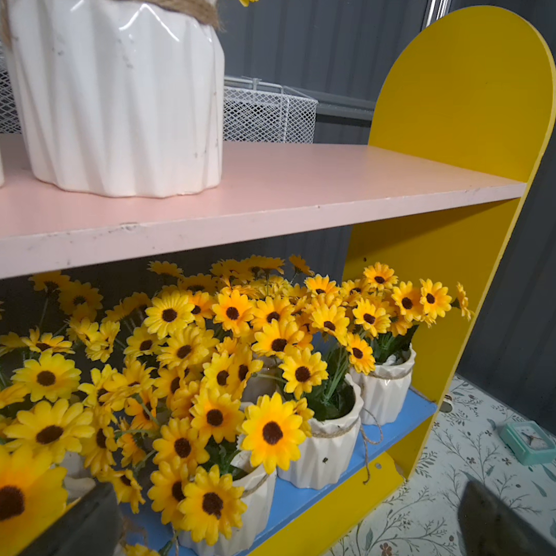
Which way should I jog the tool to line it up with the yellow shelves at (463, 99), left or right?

right

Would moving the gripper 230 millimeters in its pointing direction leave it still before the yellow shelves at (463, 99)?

yes

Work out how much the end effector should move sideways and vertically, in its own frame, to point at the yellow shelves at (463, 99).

181 millimeters right and 100 millimeters up

